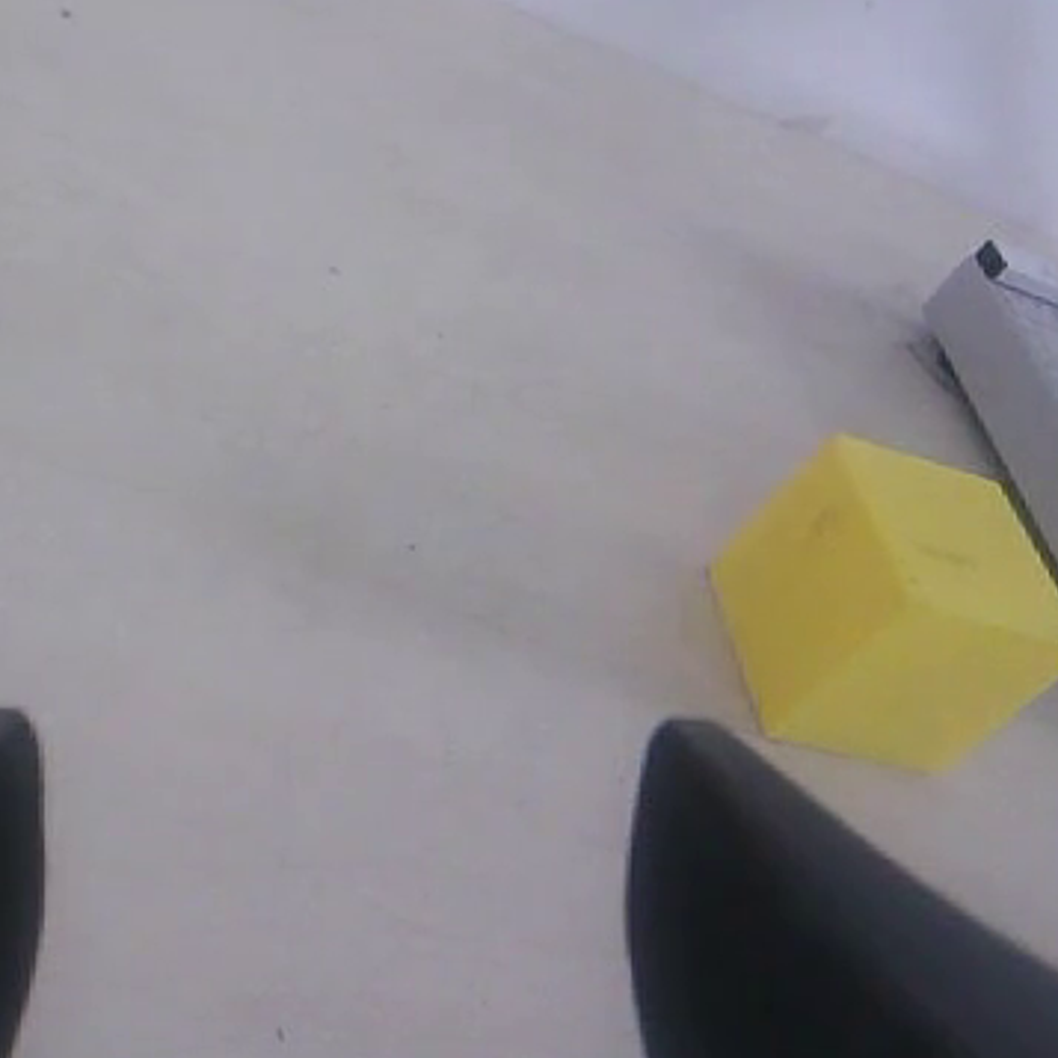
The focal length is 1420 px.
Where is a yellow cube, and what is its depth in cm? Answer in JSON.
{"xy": [896, 617], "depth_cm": 35.3}
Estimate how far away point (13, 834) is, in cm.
10.7
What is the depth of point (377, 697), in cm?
34.0
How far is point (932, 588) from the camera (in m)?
0.355
